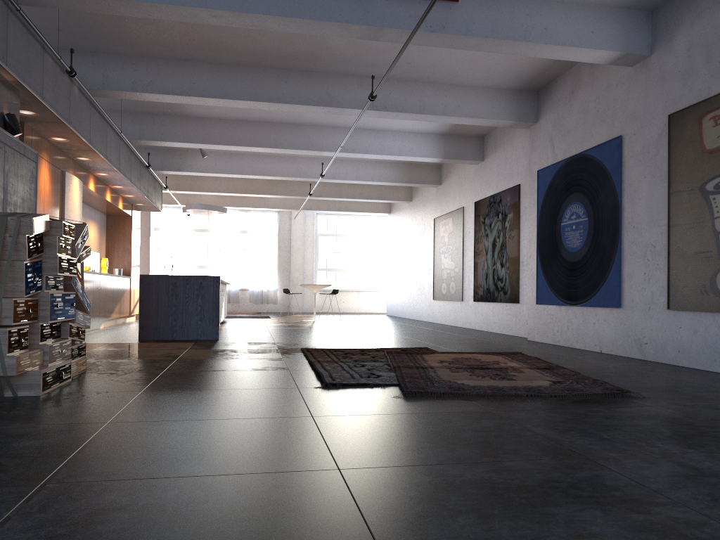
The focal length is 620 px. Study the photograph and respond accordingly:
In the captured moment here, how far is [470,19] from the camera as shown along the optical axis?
663 cm

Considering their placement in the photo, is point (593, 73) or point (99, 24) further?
point (593, 73)

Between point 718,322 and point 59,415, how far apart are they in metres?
5.64

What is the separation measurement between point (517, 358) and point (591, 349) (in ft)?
6.13

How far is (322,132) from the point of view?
39.6ft

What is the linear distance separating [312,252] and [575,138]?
51.4 ft

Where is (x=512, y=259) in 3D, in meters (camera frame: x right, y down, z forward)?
(2.29, -0.44, 11.26)

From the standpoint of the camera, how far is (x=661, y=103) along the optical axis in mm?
6904

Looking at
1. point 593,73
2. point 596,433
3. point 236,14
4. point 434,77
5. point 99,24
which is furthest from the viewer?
point 434,77

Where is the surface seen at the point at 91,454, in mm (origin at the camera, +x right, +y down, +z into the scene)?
(-1284, 743, 2706)

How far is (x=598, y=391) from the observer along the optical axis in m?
4.48

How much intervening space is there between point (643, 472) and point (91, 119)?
8489 mm

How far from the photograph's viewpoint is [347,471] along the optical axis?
250cm

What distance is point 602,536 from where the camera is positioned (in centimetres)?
185

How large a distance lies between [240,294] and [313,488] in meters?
21.1

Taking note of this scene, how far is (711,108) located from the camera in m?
6.12

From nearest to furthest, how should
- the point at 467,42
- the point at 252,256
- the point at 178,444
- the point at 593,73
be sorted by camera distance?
the point at 178,444, the point at 467,42, the point at 593,73, the point at 252,256

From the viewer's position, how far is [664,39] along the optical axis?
22.6 feet

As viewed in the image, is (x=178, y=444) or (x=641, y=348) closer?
(x=178, y=444)

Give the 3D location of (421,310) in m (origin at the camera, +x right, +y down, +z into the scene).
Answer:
(0.97, 0.74, 17.21)

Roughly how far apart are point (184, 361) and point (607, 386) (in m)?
4.12

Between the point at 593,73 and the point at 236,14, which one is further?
the point at 593,73

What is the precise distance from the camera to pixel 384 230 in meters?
24.3
